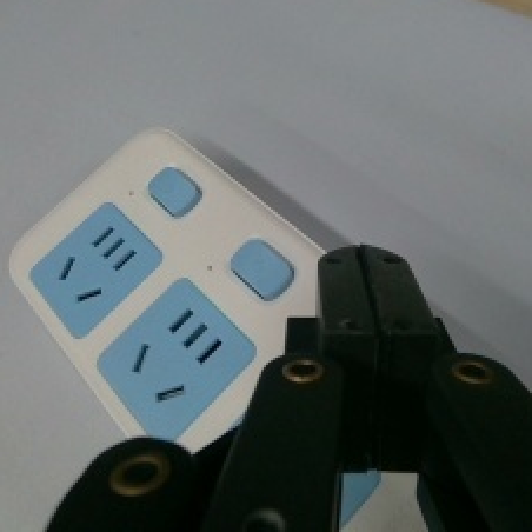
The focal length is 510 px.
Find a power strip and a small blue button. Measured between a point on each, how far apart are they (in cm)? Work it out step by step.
Power strip: pixel (161, 267), depth ≈ 14.8 cm
Small blue button: pixel (175, 194), depth ≈ 15.8 cm
Difference across the image ≈ 2.2 cm
Depth difference = 15.8 - 14.8 = 1.0 cm
Straight-line distance = √(difference across the image² + depth difference²) = √(2.2² + 1.0²) = 2.4 cm
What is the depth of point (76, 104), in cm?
23.5
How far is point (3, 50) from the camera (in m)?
0.27
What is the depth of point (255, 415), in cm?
6.4
